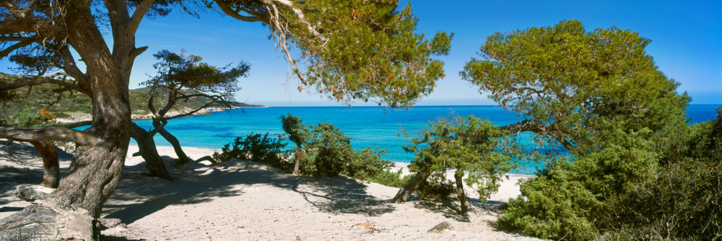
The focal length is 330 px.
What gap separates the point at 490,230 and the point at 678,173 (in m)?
2.62

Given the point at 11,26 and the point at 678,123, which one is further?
the point at 678,123

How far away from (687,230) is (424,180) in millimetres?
4977

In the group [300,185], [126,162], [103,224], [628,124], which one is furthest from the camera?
[126,162]

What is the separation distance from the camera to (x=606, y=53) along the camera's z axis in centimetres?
730

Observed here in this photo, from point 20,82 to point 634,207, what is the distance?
965 cm

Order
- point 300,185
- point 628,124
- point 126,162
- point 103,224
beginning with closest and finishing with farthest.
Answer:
1. point 103,224
2. point 628,124
3. point 300,185
4. point 126,162

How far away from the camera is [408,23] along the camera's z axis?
16.5 feet

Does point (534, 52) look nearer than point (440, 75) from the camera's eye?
No

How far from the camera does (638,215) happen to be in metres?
4.30

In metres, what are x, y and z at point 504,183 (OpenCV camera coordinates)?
(6.46, 2.84, 15.08)

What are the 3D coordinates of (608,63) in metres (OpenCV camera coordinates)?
(5.40, -1.25, 7.28)

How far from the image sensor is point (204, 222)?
5504 millimetres

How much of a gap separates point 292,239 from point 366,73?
2621 millimetres

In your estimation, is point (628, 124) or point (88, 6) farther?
point (628, 124)

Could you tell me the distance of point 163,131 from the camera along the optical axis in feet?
32.0

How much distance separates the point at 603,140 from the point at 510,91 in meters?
2.00

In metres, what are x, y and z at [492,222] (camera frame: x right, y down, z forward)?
(2.56, 1.98, 6.48)

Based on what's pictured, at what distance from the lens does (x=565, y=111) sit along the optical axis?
680 cm

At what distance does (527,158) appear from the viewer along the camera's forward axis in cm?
694

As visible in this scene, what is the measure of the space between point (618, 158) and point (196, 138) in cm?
4194

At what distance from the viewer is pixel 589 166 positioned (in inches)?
214

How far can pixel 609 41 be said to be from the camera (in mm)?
7426
